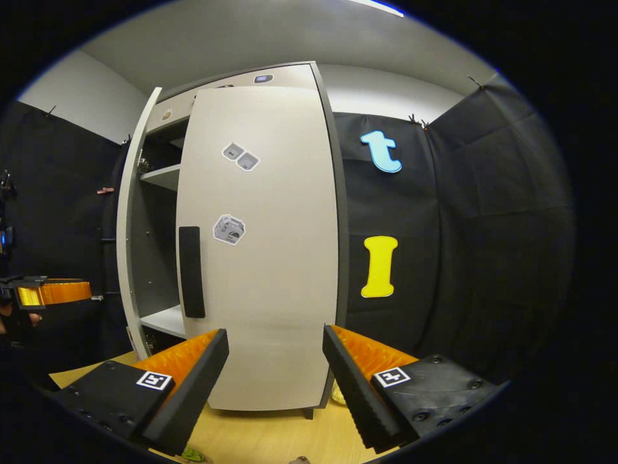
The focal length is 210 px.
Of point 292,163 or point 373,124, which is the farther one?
point 373,124

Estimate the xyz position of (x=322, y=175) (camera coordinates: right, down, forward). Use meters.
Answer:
(0.026, -0.107, 0.336)

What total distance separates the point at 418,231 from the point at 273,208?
834 millimetres

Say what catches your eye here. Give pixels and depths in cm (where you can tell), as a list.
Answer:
- green scrap (192,455)
- shelves (161,178): 42.5 cm
- yellow wooden table (270,439)

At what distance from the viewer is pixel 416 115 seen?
1.022m

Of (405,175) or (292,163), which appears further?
(405,175)

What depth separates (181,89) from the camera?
1.306ft

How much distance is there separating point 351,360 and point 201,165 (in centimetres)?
37.8

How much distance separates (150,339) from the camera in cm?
36.4

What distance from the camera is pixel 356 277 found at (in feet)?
3.074

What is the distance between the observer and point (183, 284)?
0.927 feet

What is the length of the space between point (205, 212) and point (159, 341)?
48.3 centimetres

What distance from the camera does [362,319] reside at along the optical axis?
933 millimetres

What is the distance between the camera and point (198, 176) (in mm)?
315

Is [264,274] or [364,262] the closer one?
[264,274]

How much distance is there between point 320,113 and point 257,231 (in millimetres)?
291

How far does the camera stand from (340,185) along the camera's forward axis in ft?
1.108

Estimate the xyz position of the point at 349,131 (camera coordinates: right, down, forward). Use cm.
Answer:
(23.5, -59.3, 96.3)
